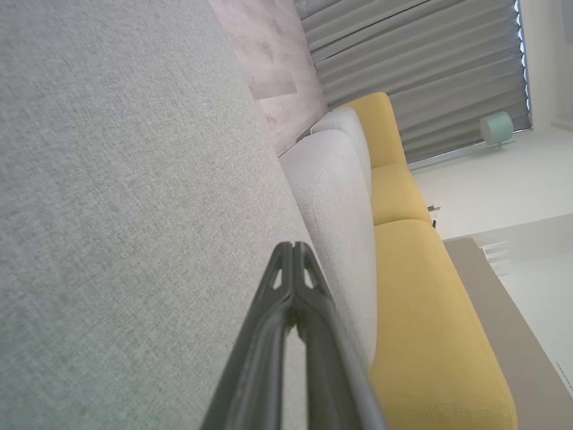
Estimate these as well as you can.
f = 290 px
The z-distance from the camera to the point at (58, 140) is 12.4 centimeters.
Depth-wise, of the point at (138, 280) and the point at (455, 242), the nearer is the point at (138, 280).
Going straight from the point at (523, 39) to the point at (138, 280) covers 401.3 centimeters.
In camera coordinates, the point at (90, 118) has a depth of 14.1 centimeters.
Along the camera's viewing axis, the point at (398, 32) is 304.1 centimeters out.
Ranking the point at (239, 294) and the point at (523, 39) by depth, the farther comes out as the point at (523, 39).
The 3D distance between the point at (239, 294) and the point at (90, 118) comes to 13.6 centimeters.
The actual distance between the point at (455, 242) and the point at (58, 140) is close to 204.7 centimeters.
